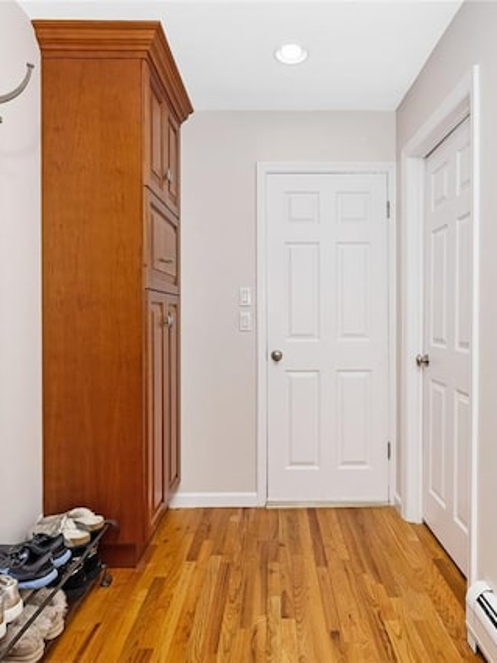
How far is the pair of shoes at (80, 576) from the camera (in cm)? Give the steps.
Edge pixels: (100, 557), (67, 596)
Actual size ≈ 19.3 cm
Size in pixels = √((100 − 67)² + (596 − 557)²) = 51 px
Focal length ≈ 540 px
Depth = focal length × actual size ÷ size in pixels = 540 × 19.3 ÷ 51 = 204.4 cm
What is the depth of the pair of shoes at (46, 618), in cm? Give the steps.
Edge pixels: (46, 588), (46, 640)
Actual size ≈ 16.8 cm
Size in pixels = 640 − 588 = 52 px
Depth = focal length × actual size ÷ size in pixels = 540 × 16.8 ÷ 52 = 174.5 cm
